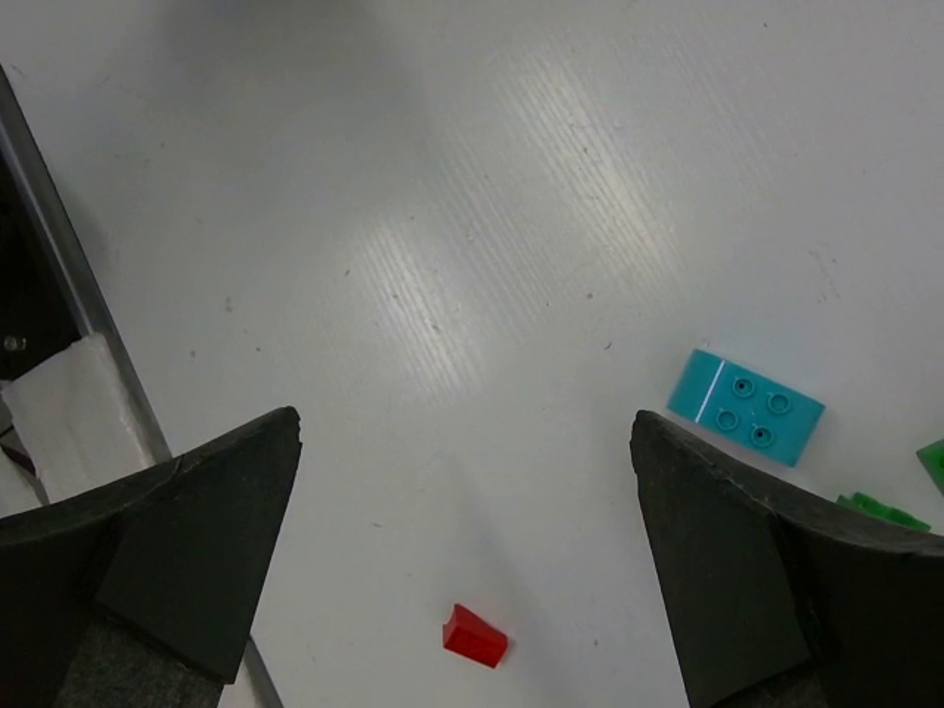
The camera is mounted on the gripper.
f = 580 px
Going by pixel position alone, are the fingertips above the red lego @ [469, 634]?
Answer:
Yes.
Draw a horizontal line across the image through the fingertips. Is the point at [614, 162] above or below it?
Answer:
In the image, the point at [614, 162] is above the fingertips.
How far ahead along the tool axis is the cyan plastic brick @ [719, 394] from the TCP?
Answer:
That'd be 7 cm.
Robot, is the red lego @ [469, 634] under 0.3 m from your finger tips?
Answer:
yes
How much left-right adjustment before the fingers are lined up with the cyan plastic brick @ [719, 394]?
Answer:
Probably 11 cm to the right.
